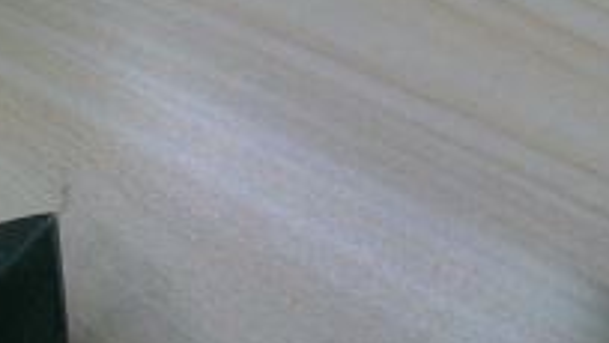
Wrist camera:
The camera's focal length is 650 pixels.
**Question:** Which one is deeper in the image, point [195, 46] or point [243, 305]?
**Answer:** point [195, 46]

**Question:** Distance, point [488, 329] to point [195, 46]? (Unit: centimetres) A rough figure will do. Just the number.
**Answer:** 7

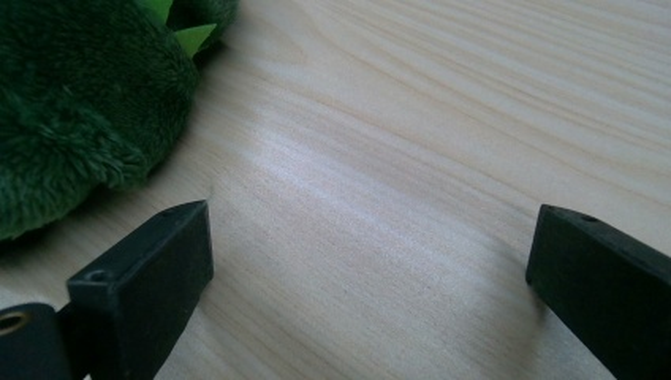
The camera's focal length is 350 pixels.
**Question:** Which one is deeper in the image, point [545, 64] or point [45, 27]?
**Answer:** point [545, 64]

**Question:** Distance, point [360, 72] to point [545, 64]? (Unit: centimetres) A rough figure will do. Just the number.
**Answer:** 8

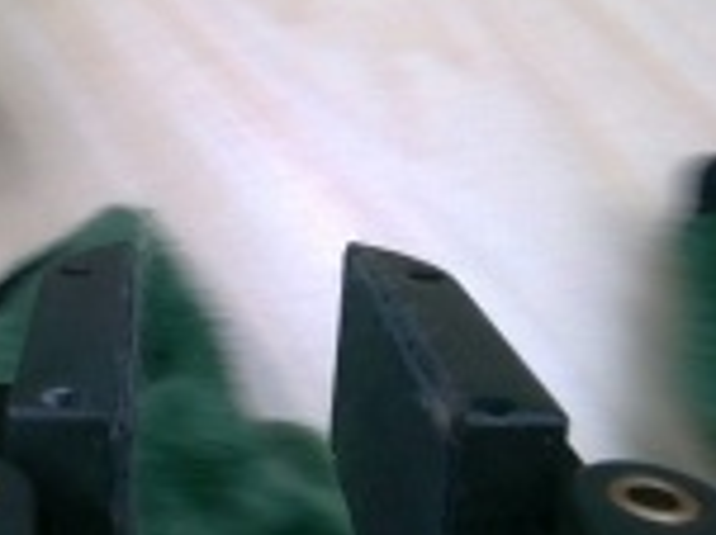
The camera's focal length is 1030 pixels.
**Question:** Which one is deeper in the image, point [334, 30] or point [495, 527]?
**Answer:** point [334, 30]

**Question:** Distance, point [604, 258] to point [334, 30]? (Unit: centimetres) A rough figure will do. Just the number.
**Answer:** 7

